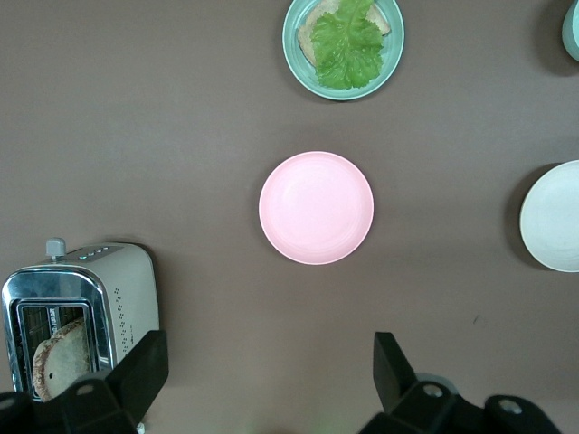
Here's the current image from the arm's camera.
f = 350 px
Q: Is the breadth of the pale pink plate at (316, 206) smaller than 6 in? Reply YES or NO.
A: NO
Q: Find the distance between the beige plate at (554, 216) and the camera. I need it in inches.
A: 24.0 in
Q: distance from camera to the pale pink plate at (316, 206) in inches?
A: 24.8 in
